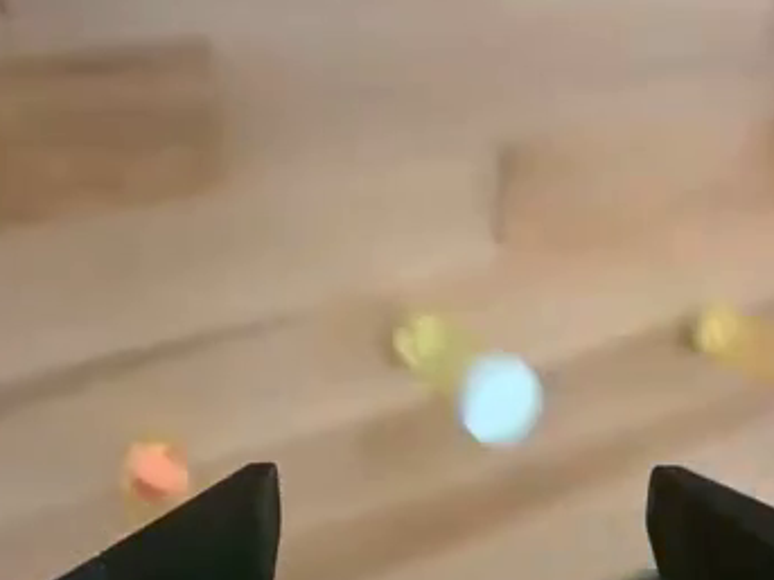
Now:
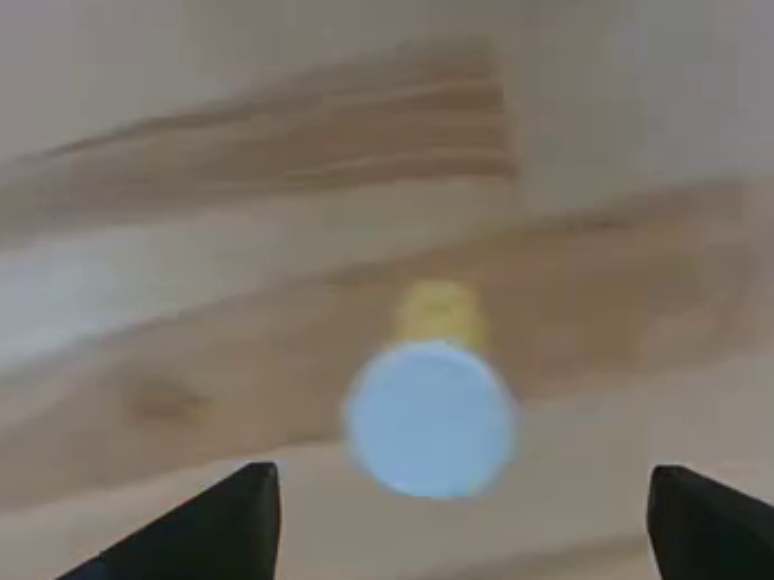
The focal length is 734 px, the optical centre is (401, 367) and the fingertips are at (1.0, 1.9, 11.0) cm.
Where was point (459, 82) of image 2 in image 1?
out of view
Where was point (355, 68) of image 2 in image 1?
out of view
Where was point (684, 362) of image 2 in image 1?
[167, 194]
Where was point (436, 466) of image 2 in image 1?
out of view
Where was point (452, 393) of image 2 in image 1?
out of view
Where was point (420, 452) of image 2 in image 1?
out of view
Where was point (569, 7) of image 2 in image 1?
out of view
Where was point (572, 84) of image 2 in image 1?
out of view
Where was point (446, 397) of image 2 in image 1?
out of view
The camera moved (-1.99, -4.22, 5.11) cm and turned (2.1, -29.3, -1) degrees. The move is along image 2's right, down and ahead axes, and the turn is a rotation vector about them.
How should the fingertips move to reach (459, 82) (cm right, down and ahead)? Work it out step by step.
In image 1: out of view, so can't triangulate
Estimated depth ≈ 15.4 cm
Right of the camera = (x − centre x) × depth / focal length = (459 − 401) × 15.4 / 734 = 1.2 cm
Down from the camera = (y − centre y) × depth / focal length = (82 − 367) × 15.4 / 734 = -6.0 cm
Offset = (right, down, depth) − fingertips = (1.2, -6.0, 15.4) − (1.0, 1.9, 11.0) = (0.2, -7.9, 4.4) cm
Would closing now pinch that exact spot? no
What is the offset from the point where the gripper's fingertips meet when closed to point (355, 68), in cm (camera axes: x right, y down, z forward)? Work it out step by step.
In image 1: out of view, so can't triangulate
Estimated depth ≈ 15.5 cm
Right of the camera = (x − centre x) × depth / focal length = (355 − 401) × 15.5 / 734 = -1.0 cm
Down from the camera = (y − centre y) × depth / focal length = (68 − 367) × 15.5 / 734 = -6.3 cm
Offset = (right, down, depth) − fingertips = (-1.0, -6.3, 15.5) − (1.0, 1.9, 11.0) = (-2.0, -8.2, 4.5) cm
Would closing now pinch that exact spot? no
